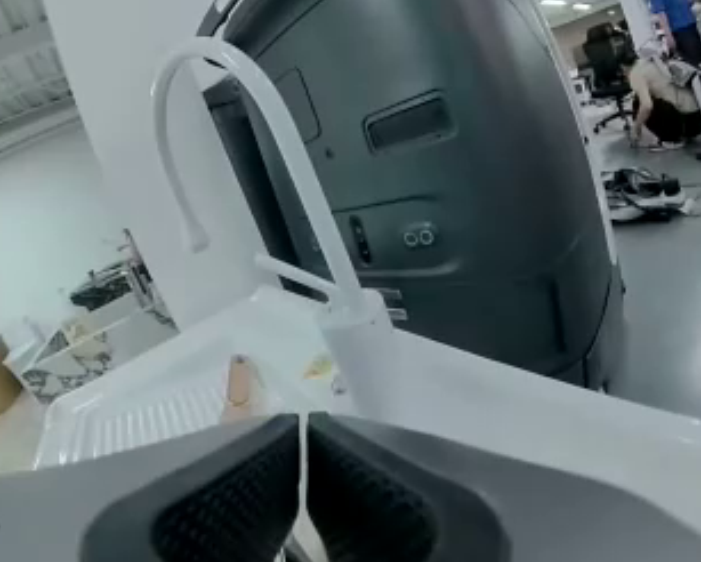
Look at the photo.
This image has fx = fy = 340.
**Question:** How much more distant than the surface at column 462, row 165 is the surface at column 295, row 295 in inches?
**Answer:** Approx. 6.2 in

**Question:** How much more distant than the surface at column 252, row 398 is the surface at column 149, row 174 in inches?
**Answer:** Approx. 4.6 in

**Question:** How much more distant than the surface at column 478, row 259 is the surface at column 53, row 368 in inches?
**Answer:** Approx. 10.0 in

